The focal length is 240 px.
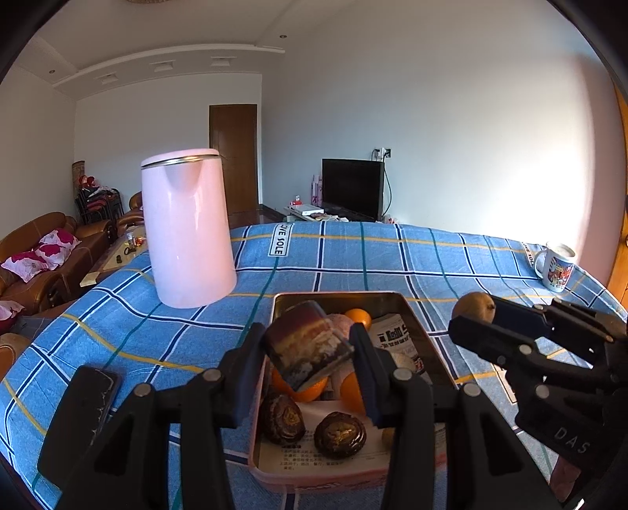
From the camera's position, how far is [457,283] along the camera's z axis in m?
0.372

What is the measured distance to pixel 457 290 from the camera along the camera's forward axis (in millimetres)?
353

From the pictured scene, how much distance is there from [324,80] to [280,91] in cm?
129.6

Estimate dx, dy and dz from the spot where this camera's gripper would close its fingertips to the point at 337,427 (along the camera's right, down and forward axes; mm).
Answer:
(22, 78, 11)

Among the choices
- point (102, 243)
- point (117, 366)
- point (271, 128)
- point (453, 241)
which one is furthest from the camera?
point (271, 128)

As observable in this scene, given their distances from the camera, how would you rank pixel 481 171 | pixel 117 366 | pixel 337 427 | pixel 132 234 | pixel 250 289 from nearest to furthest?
1. pixel 337 427
2. pixel 117 366
3. pixel 250 289
4. pixel 481 171
5. pixel 132 234

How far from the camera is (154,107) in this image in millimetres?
2714

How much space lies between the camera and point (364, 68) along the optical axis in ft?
4.839

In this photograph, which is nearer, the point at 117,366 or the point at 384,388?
the point at 384,388

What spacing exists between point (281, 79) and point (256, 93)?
99.2 centimetres

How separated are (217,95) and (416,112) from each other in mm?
3620

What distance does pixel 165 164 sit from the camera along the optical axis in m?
0.235

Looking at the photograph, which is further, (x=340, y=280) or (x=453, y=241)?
(x=453, y=241)

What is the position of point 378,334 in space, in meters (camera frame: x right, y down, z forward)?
(0.083, 0.077, 0.264)

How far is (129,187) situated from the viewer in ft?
9.935

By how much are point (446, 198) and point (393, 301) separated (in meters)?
1.358

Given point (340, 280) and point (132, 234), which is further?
point (132, 234)

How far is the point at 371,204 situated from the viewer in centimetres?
168.3

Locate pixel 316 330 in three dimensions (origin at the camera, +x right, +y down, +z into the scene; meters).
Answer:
(0.004, 0.025, 0.094)

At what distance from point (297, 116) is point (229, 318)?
10.116 feet

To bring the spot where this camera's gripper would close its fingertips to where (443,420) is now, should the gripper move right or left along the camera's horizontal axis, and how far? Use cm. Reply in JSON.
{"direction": "right", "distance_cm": 4.7}

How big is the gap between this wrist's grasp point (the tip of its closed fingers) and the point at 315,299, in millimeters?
142

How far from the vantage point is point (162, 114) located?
2851 mm

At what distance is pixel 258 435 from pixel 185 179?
27.5 cm

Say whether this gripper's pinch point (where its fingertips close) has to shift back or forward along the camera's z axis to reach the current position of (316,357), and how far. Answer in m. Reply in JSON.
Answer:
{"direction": "back", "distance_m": 0.043}

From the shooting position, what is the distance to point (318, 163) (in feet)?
8.094

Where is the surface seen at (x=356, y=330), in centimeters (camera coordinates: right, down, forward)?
(2.2, 2.8, 10.4)
